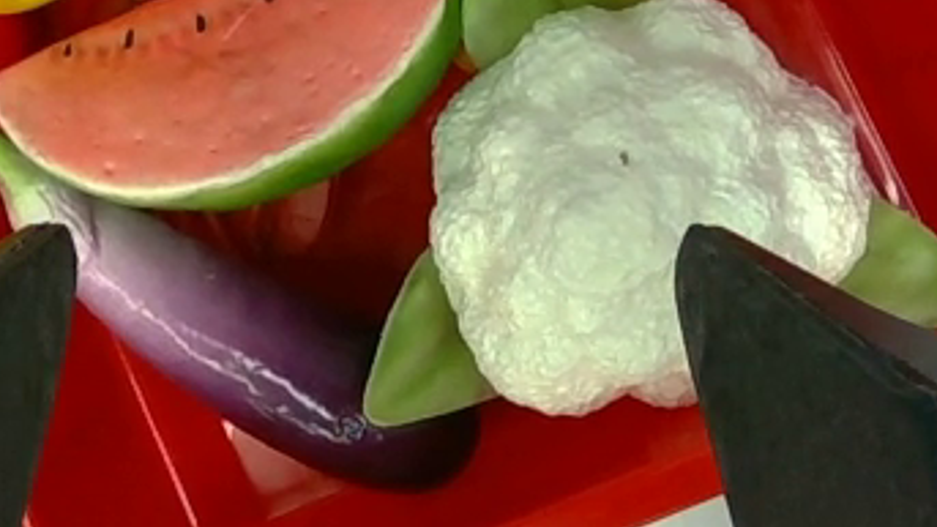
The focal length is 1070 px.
Suppose another picture is butted against this photo's left edge. Is the eggplant nearer that shared border than the opposite edge? Yes
In an image editor, if I drag the gripper horizontally until it overlaps the white cauliflower, which direction, right or left, do I drag? Right
If the white cauliflower is tapped gently on its right side as the camera sees it, so it shifts a bit, are the eggplant and the white cauliflower closer together or further apart afterwards? Closer together
If a gradient fades the image to black at its top edge, which of the eggplant or the white cauliflower would be dimmed more? The white cauliflower
